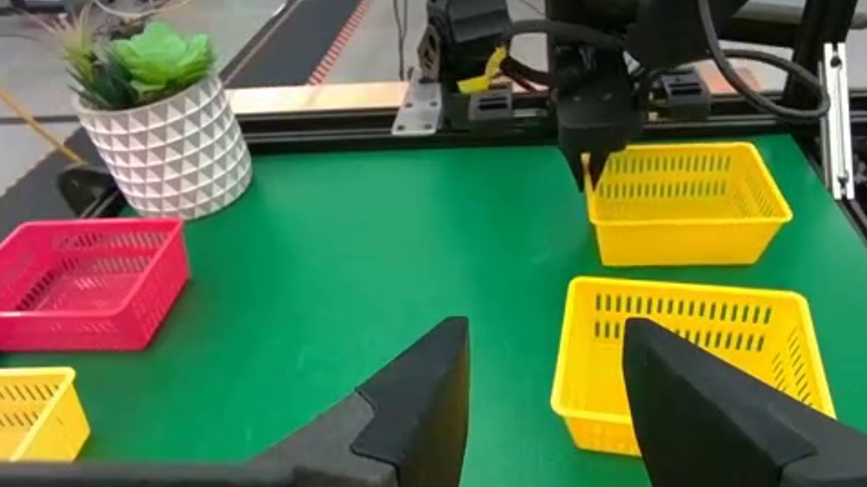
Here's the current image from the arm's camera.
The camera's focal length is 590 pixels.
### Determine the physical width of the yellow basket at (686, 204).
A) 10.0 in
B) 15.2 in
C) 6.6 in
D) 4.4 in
C

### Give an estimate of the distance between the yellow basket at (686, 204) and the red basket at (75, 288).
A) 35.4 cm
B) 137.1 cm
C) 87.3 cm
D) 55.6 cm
D

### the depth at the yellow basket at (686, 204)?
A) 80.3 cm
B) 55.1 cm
B

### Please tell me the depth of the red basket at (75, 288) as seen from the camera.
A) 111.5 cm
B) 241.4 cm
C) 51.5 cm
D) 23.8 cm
C

